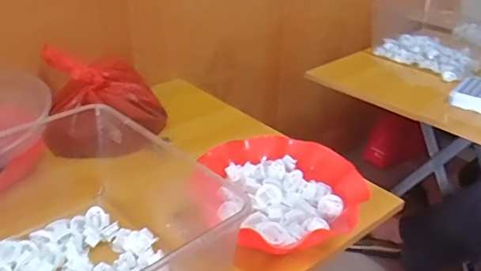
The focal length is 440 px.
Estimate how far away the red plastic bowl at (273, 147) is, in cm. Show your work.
Edges: (200, 163), (351, 163)
True size ≈ 21.0 cm
Size in pixels = 351 - 200 = 151 px
Depth = focal length · true size / size in pixels = 440 · 21.0 / 151 = 61.2 cm
